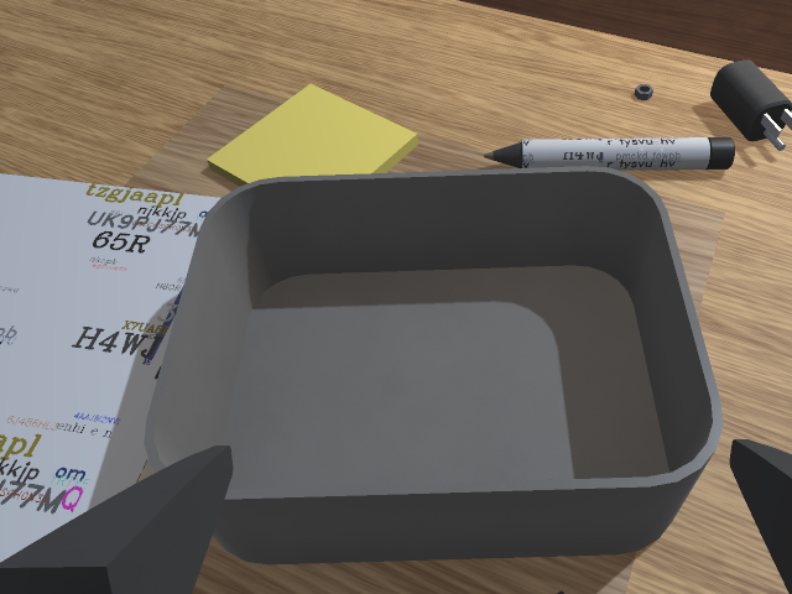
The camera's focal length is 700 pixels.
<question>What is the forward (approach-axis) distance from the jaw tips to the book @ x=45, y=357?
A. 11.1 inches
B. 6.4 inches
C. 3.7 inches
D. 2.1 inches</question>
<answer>B</answer>
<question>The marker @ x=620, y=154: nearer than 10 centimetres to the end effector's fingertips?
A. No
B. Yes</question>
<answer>A</answer>
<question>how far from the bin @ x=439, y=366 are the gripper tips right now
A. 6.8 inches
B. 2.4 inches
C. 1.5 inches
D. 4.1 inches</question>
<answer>A</answer>
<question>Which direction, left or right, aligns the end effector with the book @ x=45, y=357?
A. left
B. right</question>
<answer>A</answer>
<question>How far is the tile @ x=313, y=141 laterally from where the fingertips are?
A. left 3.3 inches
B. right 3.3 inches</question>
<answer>A</answer>
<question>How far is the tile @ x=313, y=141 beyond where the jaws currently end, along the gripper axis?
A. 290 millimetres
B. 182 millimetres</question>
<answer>A</answer>
